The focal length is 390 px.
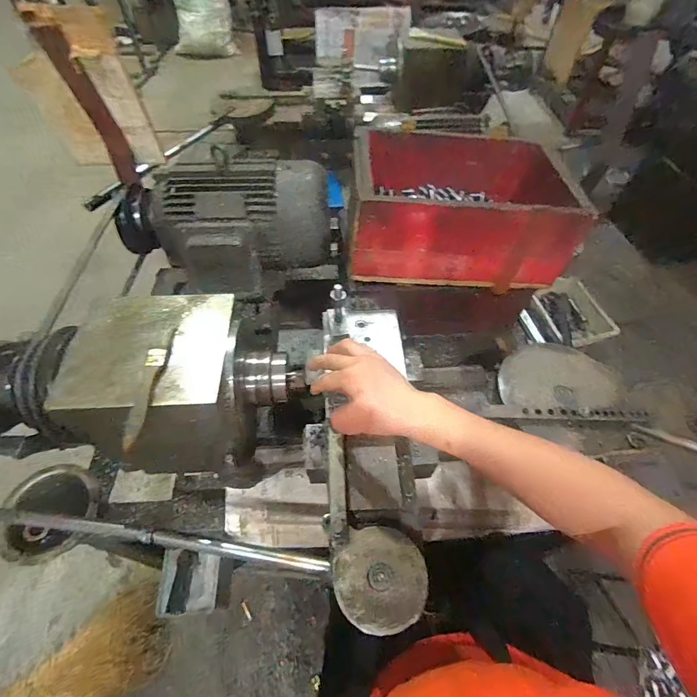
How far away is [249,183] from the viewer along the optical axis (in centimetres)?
67.3

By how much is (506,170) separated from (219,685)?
1.449 metres

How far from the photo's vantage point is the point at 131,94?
28.40 inches

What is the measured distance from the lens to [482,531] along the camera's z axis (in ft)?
2.031

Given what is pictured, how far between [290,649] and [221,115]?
5.104 feet

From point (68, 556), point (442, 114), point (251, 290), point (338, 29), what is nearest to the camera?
point (251, 290)

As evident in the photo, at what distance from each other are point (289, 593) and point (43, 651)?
701mm

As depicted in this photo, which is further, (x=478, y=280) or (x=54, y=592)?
(x=54, y=592)

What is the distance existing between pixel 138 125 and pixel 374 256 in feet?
1.885

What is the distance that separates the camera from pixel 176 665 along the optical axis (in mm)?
1063

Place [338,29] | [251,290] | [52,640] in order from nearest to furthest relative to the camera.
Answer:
[251,290] → [52,640] → [338,29]

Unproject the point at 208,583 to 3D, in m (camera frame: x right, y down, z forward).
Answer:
(-0.225, 0.377, 0.621)

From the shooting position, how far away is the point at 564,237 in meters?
0.613

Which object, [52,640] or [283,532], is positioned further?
[52,640]

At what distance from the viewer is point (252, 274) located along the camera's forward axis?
673 millimetres

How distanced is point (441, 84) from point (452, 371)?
0.963 m

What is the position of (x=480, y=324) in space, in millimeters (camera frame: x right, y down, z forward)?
(273, -50, 801)

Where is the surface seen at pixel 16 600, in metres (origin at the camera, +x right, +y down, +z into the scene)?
(-0.978, 0.743, 1.140)

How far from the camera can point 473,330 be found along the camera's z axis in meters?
0.802

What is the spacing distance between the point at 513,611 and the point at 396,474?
35.7 cm

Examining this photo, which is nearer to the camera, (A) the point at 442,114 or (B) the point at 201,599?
(B) the point at 201,599

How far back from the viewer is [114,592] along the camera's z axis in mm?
1146

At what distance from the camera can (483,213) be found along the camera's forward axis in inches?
22.20
